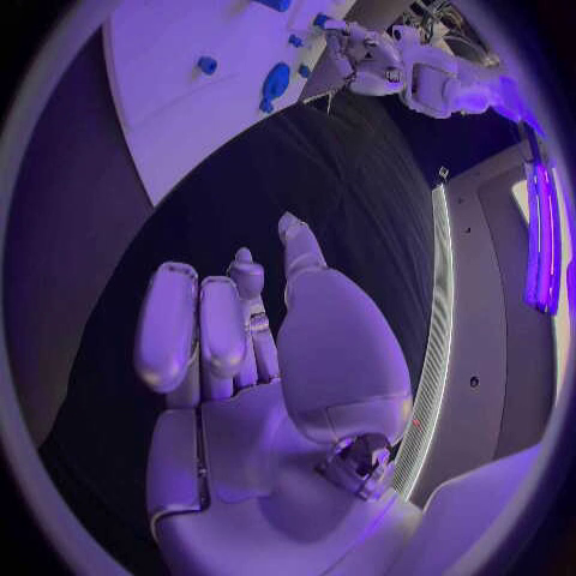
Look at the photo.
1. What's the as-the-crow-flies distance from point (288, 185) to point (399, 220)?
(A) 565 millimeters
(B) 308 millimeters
A
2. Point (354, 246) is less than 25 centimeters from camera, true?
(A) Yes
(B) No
B
